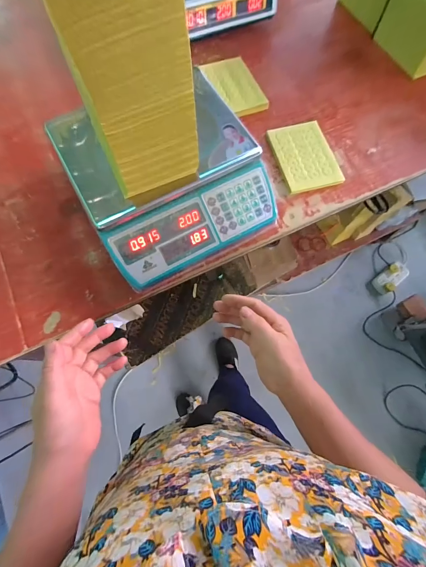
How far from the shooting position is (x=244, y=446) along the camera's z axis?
28.9 centimetres

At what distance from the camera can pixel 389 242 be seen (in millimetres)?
1465

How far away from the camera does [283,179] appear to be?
21.89 inches

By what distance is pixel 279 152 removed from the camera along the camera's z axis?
22.17 inches

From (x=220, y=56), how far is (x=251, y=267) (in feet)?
1.910

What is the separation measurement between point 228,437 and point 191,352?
0.987 metres

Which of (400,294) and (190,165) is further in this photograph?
(400,294)

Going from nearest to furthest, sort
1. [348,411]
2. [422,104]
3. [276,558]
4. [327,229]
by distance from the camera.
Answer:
[276,558] → [422,104] → [327,229] → [348,411]

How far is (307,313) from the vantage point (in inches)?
52.45

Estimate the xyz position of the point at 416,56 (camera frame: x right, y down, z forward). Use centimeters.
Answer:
(46.4, -52.0, 61.9)

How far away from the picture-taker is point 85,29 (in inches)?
9.16

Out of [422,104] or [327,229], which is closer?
[422,104]

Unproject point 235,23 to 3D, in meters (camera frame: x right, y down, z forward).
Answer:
(0.055, -0.631, 0.656)

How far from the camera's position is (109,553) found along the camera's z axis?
0.597ft

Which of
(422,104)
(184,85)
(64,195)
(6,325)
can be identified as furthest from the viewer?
(422,104)

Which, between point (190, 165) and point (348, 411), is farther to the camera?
point (348, 411)

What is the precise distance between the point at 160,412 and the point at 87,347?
1.008m

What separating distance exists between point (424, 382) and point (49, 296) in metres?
1.594

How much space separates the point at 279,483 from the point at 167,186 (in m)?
0.398

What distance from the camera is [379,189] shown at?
1.819 feet

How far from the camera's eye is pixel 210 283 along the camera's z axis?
1031mm

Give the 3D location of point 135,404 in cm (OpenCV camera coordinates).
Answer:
(-34.5, 53.7, 120.0)

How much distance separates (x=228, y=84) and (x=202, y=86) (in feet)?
0.552
